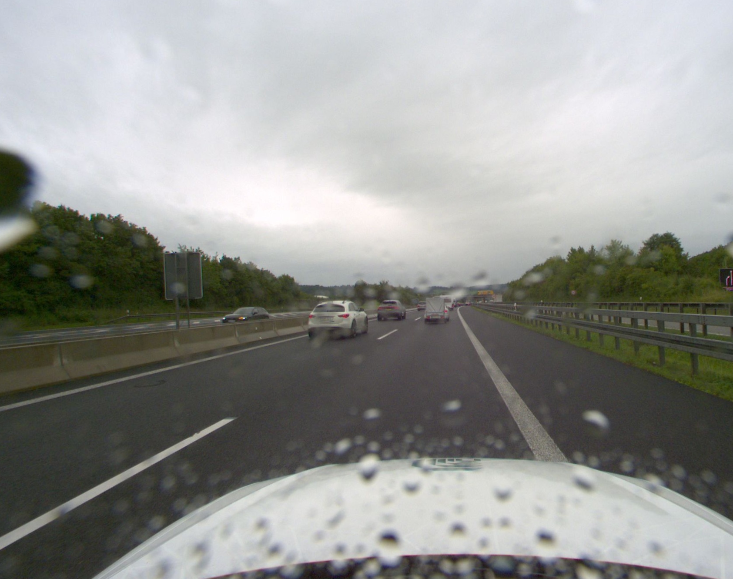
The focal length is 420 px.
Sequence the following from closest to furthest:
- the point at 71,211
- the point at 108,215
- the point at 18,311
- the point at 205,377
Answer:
1. the point at 205,377
2. the point at 18,311
3. the point at 71,211
4. the point at 108,215

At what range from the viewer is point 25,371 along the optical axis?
9.07 m

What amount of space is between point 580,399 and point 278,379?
575cm

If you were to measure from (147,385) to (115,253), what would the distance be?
2085 inches

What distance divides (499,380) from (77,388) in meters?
7.90

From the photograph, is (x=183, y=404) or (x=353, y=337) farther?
(x=353, y=337)

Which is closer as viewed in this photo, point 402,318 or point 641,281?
point 402,318

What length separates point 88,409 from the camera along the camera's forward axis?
6964 mm

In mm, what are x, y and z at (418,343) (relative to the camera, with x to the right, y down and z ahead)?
(2048, 1962, 15549)

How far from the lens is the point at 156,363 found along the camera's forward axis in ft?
40.6

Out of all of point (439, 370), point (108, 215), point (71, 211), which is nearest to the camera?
point (439, 370)

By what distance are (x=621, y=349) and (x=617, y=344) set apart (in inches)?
65.9

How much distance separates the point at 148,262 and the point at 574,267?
6828 cm

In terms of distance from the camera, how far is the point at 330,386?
7963 millimetres

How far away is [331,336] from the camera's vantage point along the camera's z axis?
1769cm

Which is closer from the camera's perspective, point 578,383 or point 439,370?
point 578,383

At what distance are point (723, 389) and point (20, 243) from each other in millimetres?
52018

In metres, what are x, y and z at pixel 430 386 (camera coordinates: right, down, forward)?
(1.19, 1.69, 7.31)

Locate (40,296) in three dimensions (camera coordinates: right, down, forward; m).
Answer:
(-29.21, 0.71, 45.14)

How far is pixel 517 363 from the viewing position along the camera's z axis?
9.52 metres

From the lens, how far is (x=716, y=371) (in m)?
7.46

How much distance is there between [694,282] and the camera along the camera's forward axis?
33172 millimetres

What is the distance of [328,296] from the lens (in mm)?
17817
